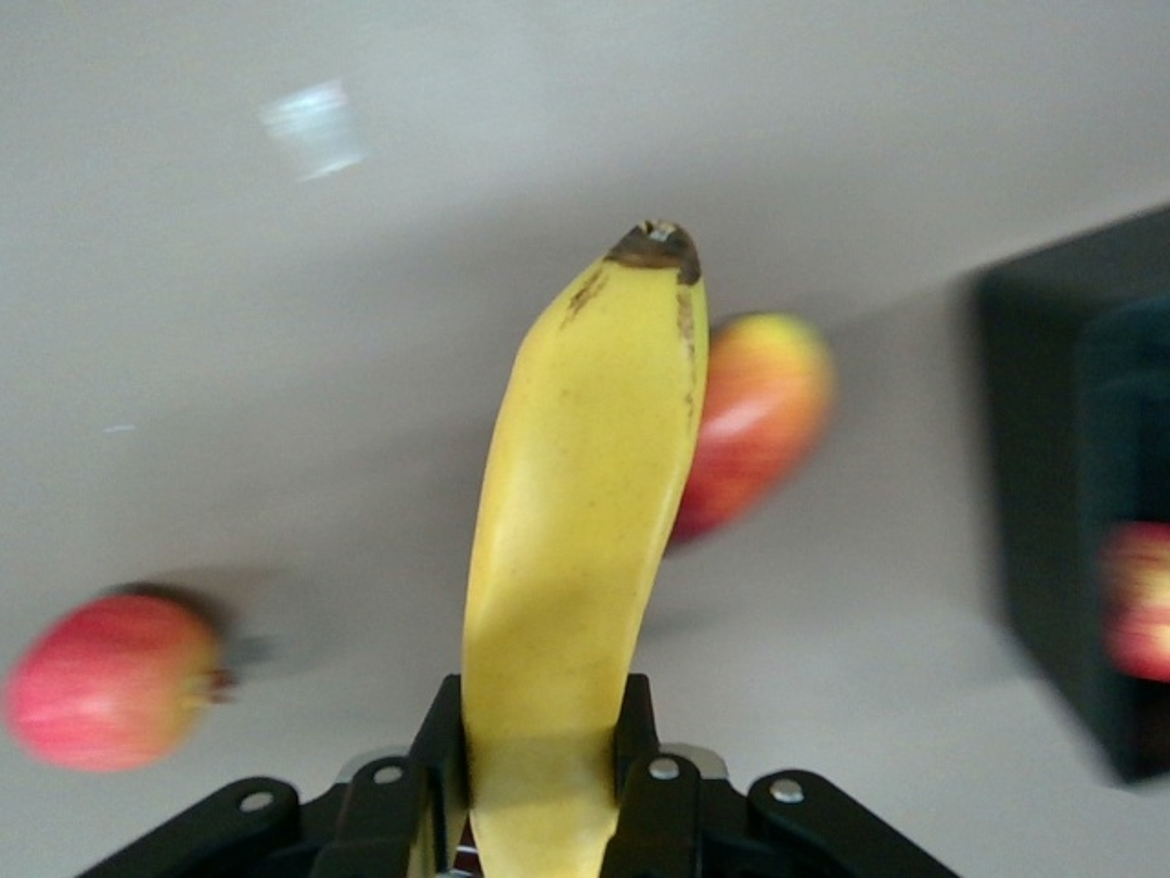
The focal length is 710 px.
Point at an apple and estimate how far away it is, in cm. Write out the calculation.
Position in the image: (106, 694)
Edges: (55, 623), (177, 745)
Size in the image = √((177 - 55)² + (745 - 623)²) = 173 px
Real size ≈ 7.8 cm
Distance = focal length · real size / size in the image = 710 · 7.8 / 173 = 32.0 cm
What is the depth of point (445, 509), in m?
0.349
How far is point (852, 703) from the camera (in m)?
0.427
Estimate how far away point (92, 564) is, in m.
0.347
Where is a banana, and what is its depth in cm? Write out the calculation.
Position in the image: (591, 452)
Edges: (476, 528), (657, 566)
Size in the image = √((657 - 476)² + (566 - 528)²) = 185 px
Real size ≈ 3.3 cm
Distance = focal length · real size / size in the image = 710 · 3.3 / 185 = 12.7 cm
